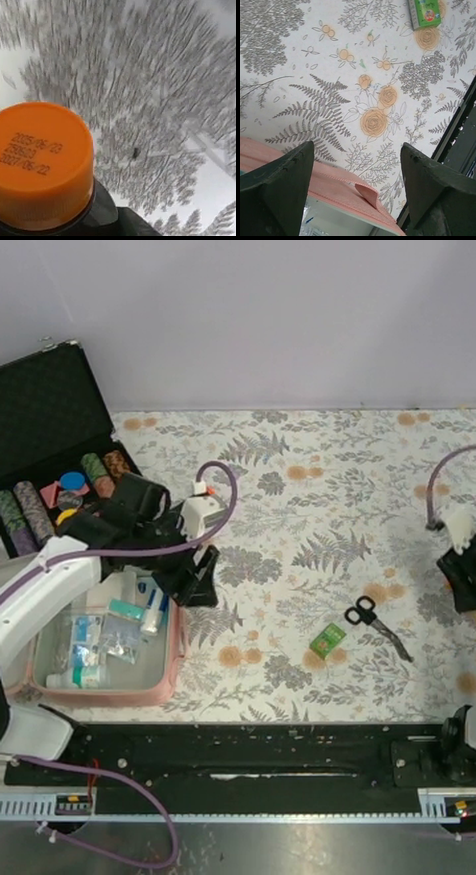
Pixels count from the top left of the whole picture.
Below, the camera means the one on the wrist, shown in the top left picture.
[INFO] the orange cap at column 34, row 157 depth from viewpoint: 4.2 inches
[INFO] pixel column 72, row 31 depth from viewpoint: 8.0 inches
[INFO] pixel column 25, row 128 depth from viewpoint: 4.4 inches
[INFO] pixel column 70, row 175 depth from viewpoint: 4.1 inches
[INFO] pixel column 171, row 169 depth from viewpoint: 9.3 inches
